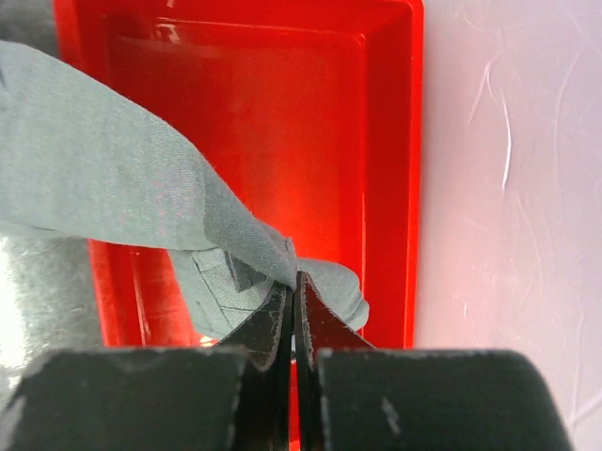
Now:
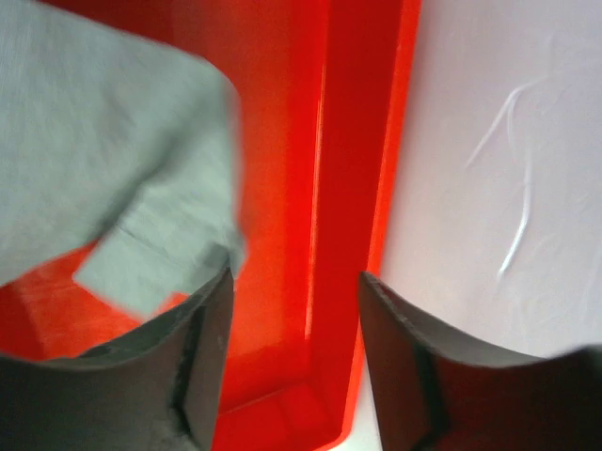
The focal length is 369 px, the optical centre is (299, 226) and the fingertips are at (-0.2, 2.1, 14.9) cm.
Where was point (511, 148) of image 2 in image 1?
[493, 99]
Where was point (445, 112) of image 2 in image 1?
[449, 95]
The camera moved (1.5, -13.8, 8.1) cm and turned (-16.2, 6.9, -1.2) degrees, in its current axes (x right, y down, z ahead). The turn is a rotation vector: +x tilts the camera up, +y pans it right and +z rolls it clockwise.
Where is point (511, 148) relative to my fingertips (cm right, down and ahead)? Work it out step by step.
Same point in image 1: (493, 99)
Lens distortion: small
Corrected for the turn = (493, 99) rotated by (16.2, -6.9, 1.2) degrees = (467, -17)
Parallax in y = -17 - 148 = -165 px
Pixels from centre = -17 - 226 = -243 px
Depth = (focal length * move down - pixels from centre * move ahead) / parallax = (369 * (-13.8) - (-243) * 8.1) / (-165) = (-5092.2 - (-1968.3)) / (-165) = -3123.9 / (-165) = 18.9 cm
Right of the camera = (x - centre x) * depth / focal length = (511 - 299) * 18.9 / 369 = 10.9 cm
Down from the camera = (y - centre y) * depth / focal length = (148 - 226) * 18.9 / 369 = -4.0 cm
Offset = (right, down, depth) - fingertips = (10.9, -4.0, 18.9) - (-0.2, 2.1, 14.9) = (11.1, -6.1, 4.0) cm
If I closed now, would that point be between the fingertips? no
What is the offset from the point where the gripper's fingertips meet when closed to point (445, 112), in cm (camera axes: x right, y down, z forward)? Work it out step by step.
Same point in image 1: (449, 95)
Lens distortion: small
Corrected for the turn = (449, 95) rotated by (16.2, -6.9, 1.2) degrees = (422, -27)
Parallax in y = -27 - 112 = -139 px
Pixels from centre = -27 - 226 = -253 px
Depth = (focal length * move down - pixels from centre * move ahead) / parallax = (369 * (-13.8) - (-253) * 8.1) / (-139) = (-5092.2 - (-2049.3)) / (-139) = -3042.9 / (-139) = 21.9 cm
Right of the camera = (x - centre x) * depth / focal length = (445 - 299) * 21.9 / 369 = 8.7 cm
Down from the camera = (y - centre y) * depth / focal length = (112 - 226) * 21.9 / 369 = -6.8 cm
Offset = (right, down, depth) - fingertips = (8.7, -6.8, 21.9) - (-0.2, 2.1, 14.9) = (8.9, -8.9, 7.0) cm
If I closed now, would that point be between the fingertips? no
